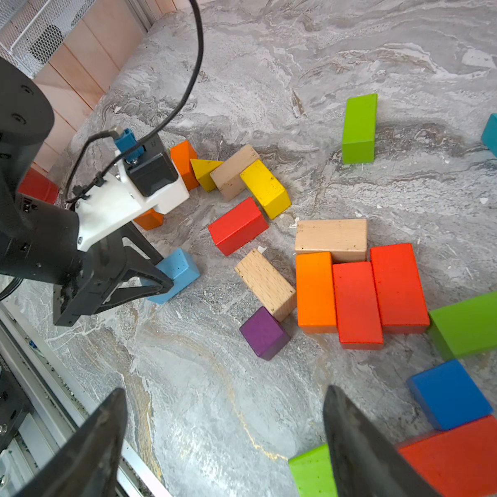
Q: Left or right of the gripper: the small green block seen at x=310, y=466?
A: right
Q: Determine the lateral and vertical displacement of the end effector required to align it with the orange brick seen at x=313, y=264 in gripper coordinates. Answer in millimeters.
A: 73 mm to the right, then 34 mm down
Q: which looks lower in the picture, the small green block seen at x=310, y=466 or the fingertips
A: the small green block seen at x=310, y=466
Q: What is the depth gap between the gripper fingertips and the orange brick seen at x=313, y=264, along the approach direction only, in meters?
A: 0.147 m
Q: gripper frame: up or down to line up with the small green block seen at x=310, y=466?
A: down
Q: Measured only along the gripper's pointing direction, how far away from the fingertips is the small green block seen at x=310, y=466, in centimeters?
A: 4.4 cm
